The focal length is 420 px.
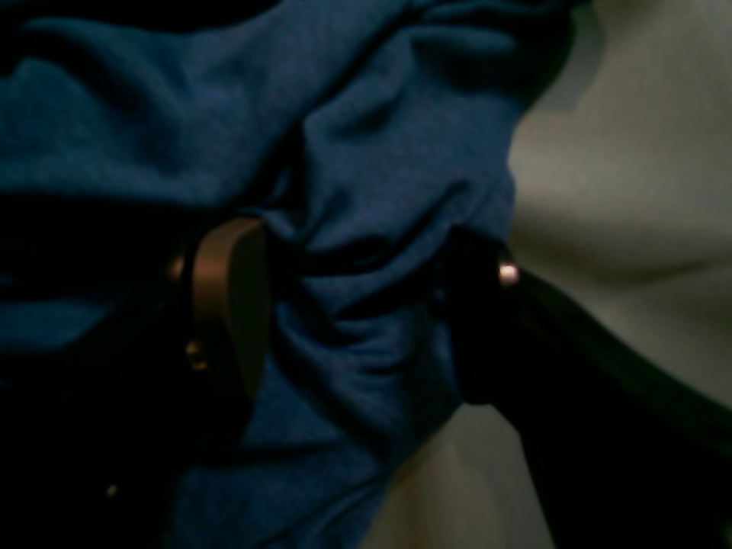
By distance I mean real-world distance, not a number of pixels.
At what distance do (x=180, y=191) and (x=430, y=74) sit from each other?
0.08 meters

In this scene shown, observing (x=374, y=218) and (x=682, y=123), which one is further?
(x=682, y=123)

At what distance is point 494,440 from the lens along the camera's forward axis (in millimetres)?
136

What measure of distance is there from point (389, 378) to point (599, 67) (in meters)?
0.13

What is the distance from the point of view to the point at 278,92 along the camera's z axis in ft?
0.35

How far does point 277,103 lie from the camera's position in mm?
106

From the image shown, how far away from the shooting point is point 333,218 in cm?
11.0

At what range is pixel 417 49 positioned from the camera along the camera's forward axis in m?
0.12

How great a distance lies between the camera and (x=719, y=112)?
0.490 ft

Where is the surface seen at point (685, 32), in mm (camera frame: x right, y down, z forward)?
(114, -86, 150)

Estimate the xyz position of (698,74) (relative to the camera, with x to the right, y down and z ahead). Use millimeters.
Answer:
(118, -71, 149)

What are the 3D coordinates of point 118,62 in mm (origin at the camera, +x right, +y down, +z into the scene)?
(-61, -53, 101)

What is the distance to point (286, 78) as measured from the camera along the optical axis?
0.11 m

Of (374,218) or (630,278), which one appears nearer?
(374,218)

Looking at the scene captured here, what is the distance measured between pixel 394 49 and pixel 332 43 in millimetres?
18

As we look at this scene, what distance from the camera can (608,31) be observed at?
0.483ft

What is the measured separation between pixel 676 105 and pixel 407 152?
106mm

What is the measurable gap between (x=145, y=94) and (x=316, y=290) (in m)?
0.07

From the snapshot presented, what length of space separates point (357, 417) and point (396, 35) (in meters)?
0.10

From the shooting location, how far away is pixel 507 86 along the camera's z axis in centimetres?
13.3

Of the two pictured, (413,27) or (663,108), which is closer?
(413,27)
